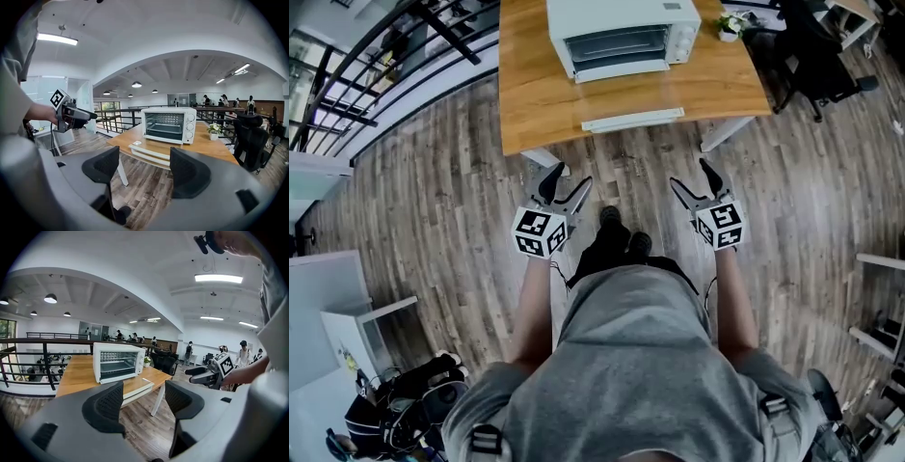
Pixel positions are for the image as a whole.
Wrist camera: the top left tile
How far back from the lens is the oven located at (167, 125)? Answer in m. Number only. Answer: 0.709
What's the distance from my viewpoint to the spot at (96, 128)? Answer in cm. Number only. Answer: 265.4
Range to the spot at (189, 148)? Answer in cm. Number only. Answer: 40.4
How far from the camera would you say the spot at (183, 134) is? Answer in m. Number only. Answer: 0.452
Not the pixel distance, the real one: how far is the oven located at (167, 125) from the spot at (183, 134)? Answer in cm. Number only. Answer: 26.0
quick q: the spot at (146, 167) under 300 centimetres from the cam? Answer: yes
